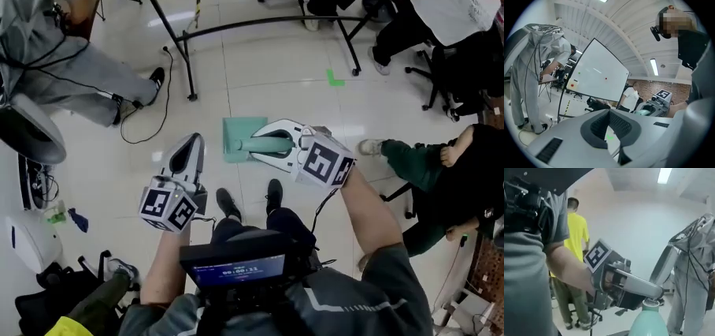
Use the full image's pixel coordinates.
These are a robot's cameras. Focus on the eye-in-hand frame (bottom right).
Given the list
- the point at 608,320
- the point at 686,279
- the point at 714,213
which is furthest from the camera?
the point at 714,213

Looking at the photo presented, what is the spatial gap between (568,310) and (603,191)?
3.101 m

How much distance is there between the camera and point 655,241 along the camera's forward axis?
2600 mm

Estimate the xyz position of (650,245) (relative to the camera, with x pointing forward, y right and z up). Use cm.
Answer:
(262.5, 106.8, 20.3)

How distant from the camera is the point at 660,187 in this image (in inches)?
102.90

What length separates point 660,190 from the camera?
8.688 ft

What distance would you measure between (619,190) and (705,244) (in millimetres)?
2976

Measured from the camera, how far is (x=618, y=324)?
1.471 metres

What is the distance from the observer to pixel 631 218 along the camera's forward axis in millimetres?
2813

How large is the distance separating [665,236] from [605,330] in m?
2.571

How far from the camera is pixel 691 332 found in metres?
0.555

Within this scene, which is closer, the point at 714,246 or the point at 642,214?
the point at 714,246

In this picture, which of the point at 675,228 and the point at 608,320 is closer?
the point at 608,320

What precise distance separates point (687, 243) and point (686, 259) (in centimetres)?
14.0

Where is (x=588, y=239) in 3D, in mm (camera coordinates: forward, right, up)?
(1746, -331, 198)

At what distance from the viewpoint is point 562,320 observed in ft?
5.489

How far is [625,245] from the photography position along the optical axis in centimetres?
281.9

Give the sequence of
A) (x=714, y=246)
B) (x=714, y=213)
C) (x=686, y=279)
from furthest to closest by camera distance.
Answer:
(x=714, y=213) → (x=686, y=279) → (x=714, y=246)

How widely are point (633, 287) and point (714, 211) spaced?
11.774 ft

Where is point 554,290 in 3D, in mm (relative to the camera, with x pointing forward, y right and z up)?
(1445, -813, -502)

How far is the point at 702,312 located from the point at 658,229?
7.897ft

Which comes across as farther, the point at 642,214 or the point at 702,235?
the point at 642,214

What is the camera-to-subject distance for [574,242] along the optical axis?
143.1 cm
